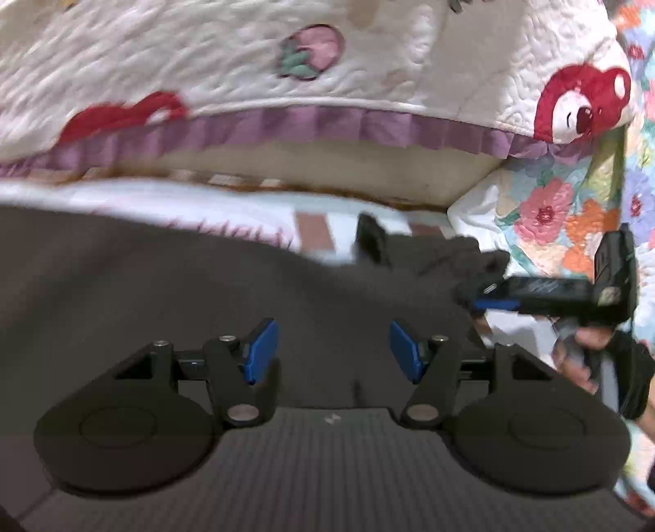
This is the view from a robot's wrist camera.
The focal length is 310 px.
Give me the range from the camera to the point at x=382, y=476. Answer in millimeters. Return JSON. Answer: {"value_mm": 44}
Which one is more distant from the lens: the point at x=111, y=346 or the point at x=260, y=445? Return JSON. Answer: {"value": "point at x=111, y=346"}
At what distance from the camera does the point at x=159, y=458 appear in millimeters? Return JSON. Answer: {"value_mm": 43}
